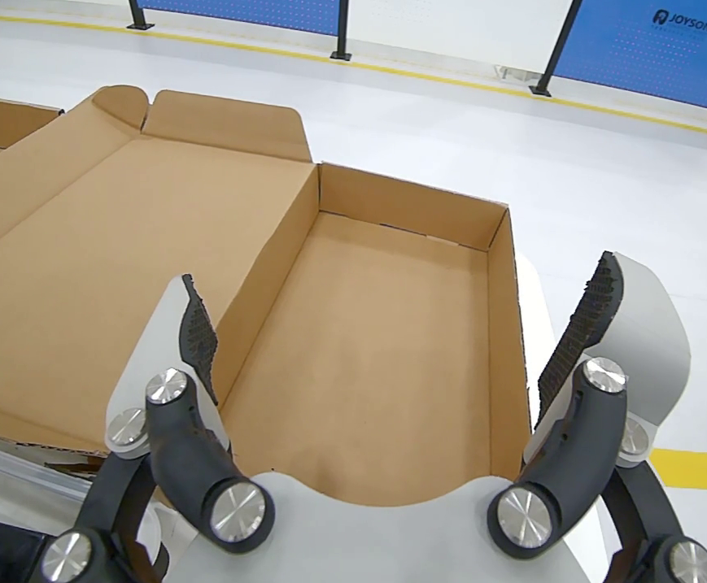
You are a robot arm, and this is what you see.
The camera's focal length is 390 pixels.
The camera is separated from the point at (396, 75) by 204.2 cm.
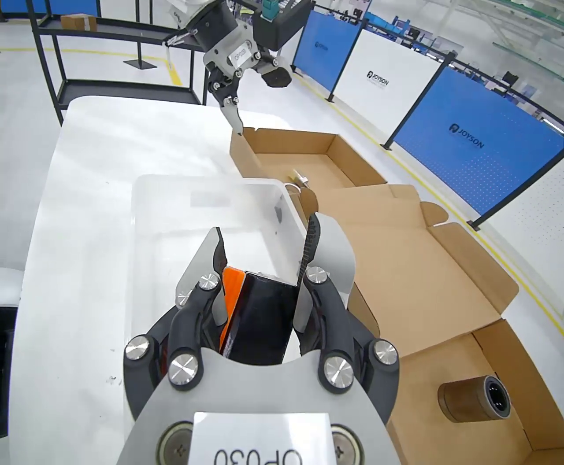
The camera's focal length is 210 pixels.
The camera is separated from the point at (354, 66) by 277.8 cm.
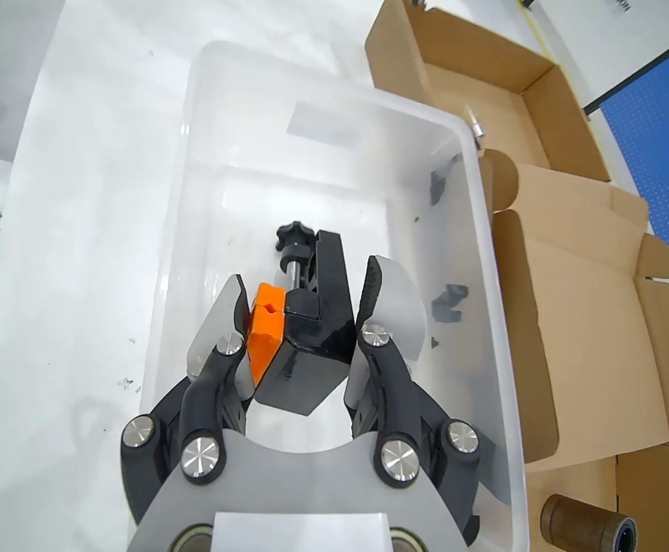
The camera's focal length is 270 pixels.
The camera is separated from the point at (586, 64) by 198.3 cm.
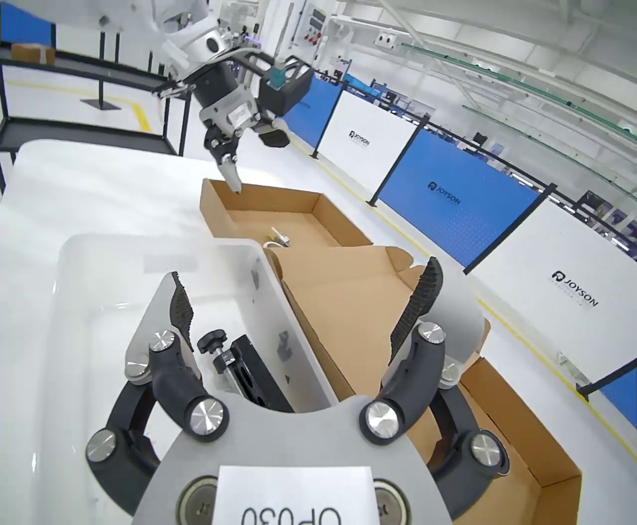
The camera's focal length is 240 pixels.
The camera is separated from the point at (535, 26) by 271.1 cm.
